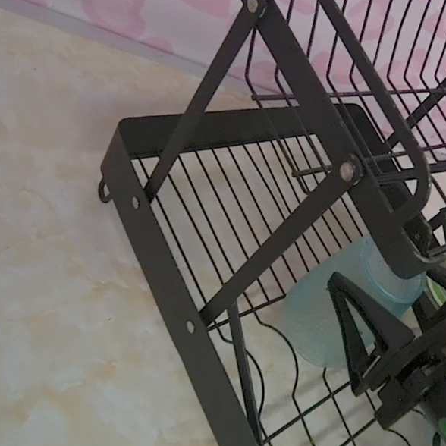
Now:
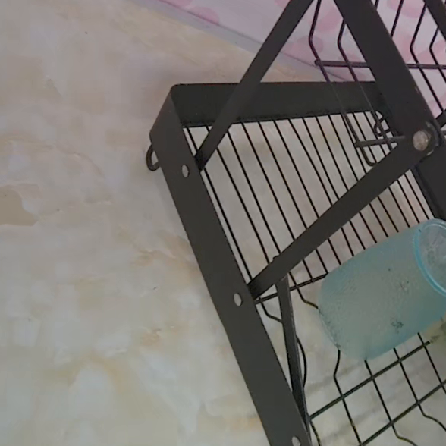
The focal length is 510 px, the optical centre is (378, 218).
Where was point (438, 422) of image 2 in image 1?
[399, 434]
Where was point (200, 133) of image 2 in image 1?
[151, 164]
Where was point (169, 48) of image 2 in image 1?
[121, 79]
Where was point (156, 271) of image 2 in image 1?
[110, 303]
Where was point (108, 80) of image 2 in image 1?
[58, 114]
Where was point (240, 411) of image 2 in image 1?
[199, 436]
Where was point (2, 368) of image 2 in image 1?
out of view
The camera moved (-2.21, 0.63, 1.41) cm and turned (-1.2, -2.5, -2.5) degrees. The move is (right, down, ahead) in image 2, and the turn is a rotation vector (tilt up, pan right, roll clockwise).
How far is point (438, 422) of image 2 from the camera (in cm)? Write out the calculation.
Match in image 1: (399, 434)
Lens distortion: small, but non-square pixels can throw off triangulation
Depth by eye: about 46.1 cm
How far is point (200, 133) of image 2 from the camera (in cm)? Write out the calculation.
Match in image 1: (151, 164)
Lens distortion: small, but non-square pixels can throw off triangulation
Depth by eye: about 43.9 cm
